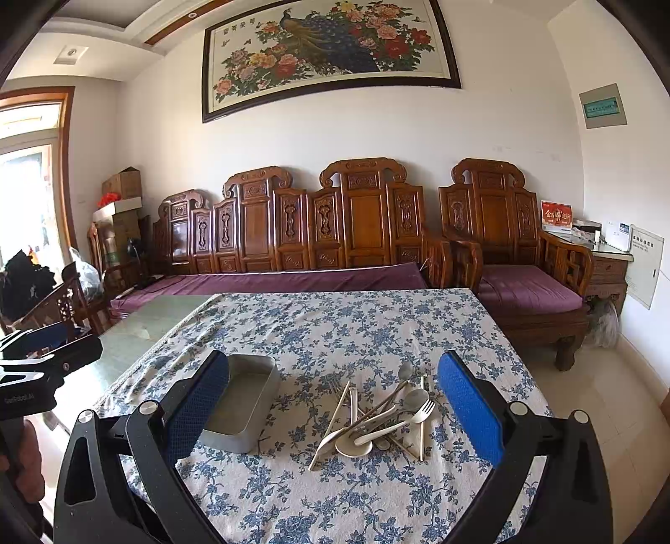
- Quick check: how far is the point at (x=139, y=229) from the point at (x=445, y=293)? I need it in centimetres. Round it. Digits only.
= 232
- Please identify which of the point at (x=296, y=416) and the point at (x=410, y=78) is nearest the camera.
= point at (x=296, y=416)
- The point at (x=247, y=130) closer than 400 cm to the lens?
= Yes.
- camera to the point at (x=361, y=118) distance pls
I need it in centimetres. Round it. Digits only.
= 135
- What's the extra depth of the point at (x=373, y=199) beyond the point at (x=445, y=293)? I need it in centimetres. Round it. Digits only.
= 63
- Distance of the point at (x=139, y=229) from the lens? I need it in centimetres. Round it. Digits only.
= 175
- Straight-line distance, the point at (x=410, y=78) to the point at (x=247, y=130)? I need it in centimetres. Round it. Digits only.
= 113
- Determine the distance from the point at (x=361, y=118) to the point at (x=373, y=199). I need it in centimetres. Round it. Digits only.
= 53
